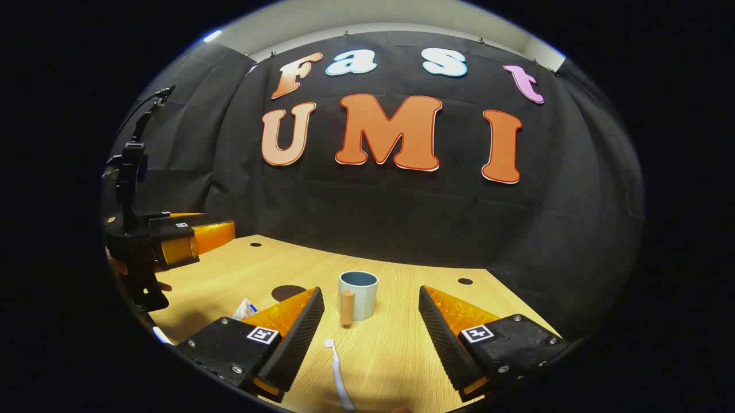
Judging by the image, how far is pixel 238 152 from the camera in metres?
0.717

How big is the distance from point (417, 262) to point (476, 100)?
2.458ft

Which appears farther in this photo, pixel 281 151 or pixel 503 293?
pixel 281 151

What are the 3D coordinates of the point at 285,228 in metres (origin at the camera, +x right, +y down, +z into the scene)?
(-0.361, 0.020, 0.817)

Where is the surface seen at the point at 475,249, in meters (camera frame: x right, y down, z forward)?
(0.412, 0.106, 0.610)

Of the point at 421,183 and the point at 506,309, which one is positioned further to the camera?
the point at 421,183

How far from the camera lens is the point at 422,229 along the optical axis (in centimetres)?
64.9

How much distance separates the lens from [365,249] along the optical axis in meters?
0.727

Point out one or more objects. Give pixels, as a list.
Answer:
- tabletop (402,355)

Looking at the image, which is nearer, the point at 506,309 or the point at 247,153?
the point at 506,309

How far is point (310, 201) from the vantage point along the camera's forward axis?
2.453 feet

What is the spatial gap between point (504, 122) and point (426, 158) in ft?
1.228

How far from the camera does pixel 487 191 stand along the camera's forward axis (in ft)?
1.806

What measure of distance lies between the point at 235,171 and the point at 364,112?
0.670 metres

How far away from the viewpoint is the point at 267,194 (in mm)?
800

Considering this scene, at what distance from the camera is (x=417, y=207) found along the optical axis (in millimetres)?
635

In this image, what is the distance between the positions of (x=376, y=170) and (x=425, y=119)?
28.3 centimetres

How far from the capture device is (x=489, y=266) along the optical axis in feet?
1.979
